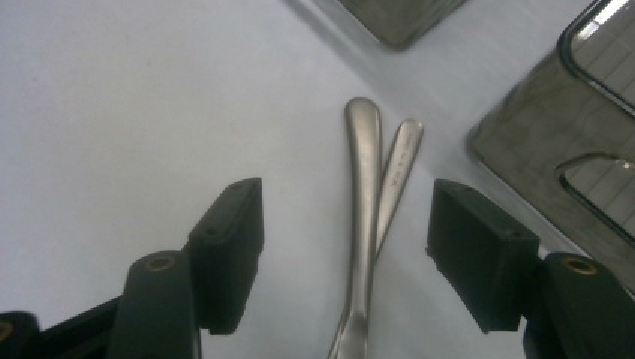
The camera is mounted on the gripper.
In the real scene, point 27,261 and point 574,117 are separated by 24.4 centimetres, point to point.
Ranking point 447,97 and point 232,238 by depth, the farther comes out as point 447,97.
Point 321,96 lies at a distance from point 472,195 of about 10.9 centimetres.
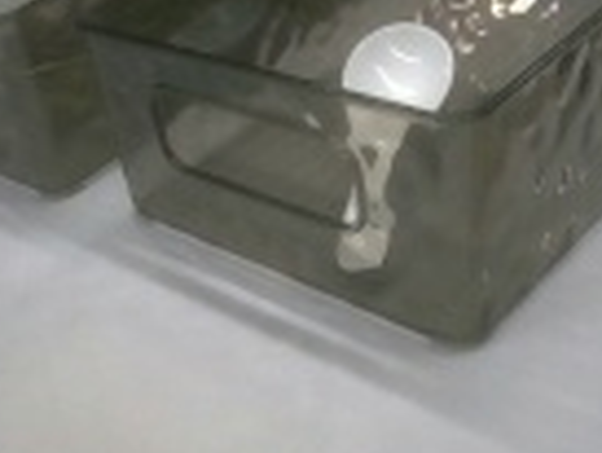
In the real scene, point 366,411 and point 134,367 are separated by 7.5 centimetres, point to point.
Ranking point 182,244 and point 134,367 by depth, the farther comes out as point 182,244.
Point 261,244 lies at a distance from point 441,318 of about 6.8 centimetres.
